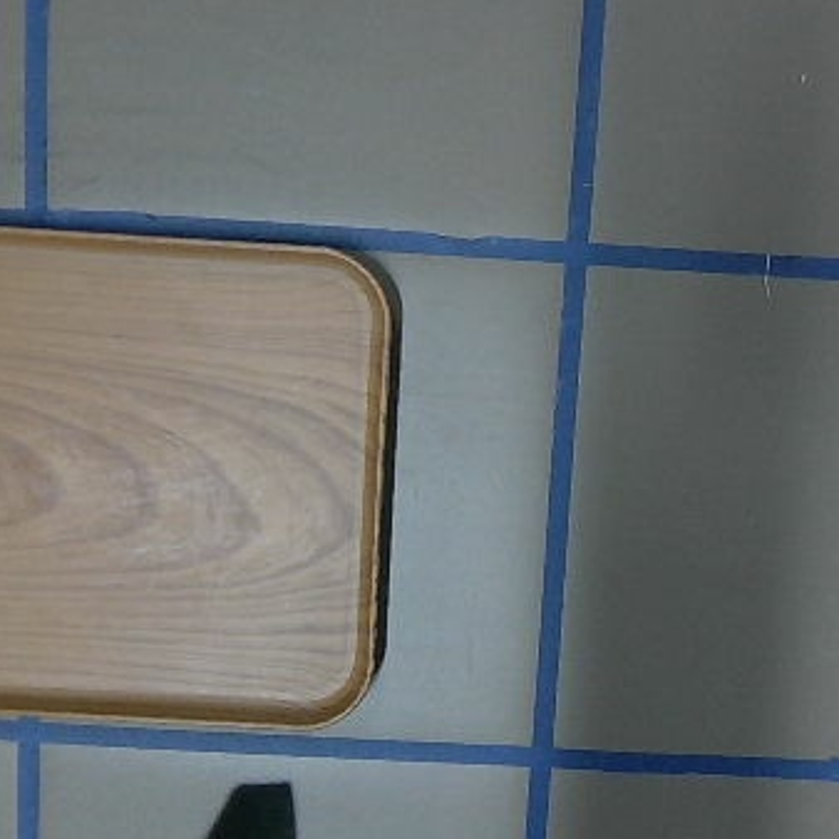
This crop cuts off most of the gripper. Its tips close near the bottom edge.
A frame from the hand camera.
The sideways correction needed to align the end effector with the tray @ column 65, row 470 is 23.4cm left.
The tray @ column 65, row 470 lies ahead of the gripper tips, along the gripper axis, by 36.4cm.
